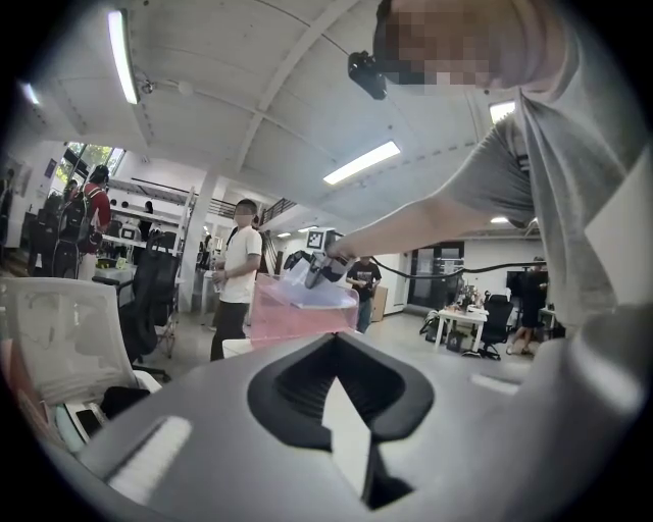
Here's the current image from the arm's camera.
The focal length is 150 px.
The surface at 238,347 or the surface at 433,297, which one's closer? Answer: the surface at 238,347
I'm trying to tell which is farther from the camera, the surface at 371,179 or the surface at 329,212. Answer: the surface at 329,212
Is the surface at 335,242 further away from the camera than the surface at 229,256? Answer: no
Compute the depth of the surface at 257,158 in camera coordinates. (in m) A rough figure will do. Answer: 2.4 m
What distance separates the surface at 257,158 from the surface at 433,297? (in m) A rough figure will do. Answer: 6.2 m
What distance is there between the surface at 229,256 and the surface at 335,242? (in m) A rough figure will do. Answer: 1.2 m
